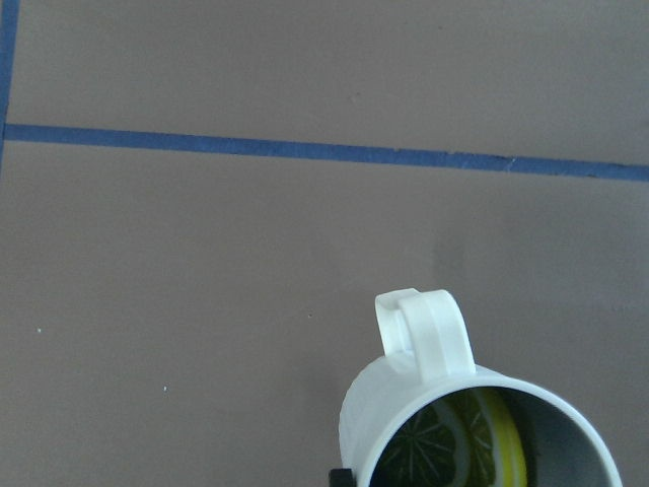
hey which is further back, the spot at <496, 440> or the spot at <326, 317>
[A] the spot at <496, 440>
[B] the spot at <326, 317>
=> [B] the spot at <326, 317>
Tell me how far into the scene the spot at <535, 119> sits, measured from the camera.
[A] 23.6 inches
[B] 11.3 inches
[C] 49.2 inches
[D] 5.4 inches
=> [B] 11.3 inches
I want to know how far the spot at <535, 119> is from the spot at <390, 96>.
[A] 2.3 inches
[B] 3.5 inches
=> [B] 3.5 inches
